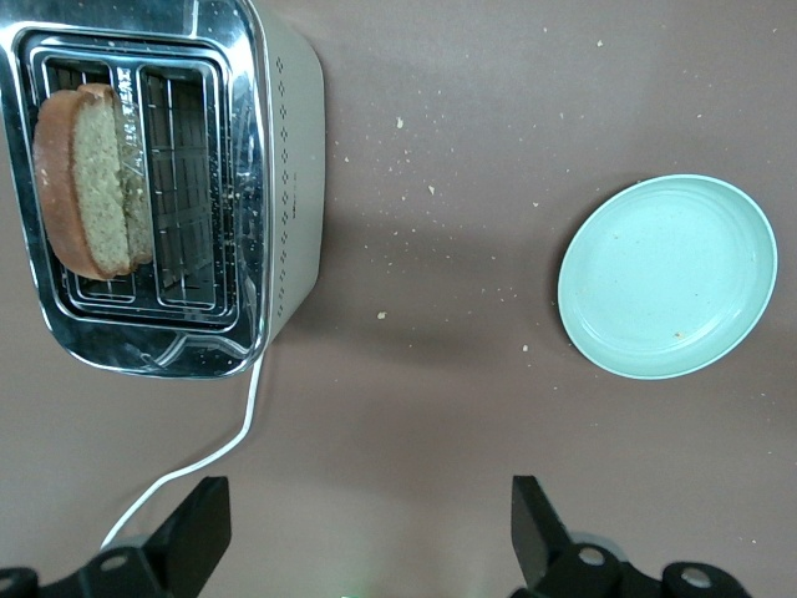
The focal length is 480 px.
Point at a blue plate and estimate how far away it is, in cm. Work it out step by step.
Location: (668, 274)
Edges: (569, 335), (764, 218)
Size in pixels = sqrt((764 - 569)^2 + (335 - 218)^2) = 227 px
Actual size: about 20.0 cm
Depth = focal length * actual size / size in pixels = 480 * 20.0 / 227 = 42.3 cm
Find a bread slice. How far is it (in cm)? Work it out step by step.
Location: (84, 202)
Edges: (61, 91), (111, 277)
Size in pixels = sqrt((111 - 61)^2 + (277 - 91)^2) = 193 px
Actual size: about 9.6 cm
Depth = focal length * actual size / size in pixels = 480 * 9.6 / 193 = 23.9 cm
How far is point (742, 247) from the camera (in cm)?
44.7
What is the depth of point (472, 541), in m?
0.585
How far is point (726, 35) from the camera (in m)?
0.398
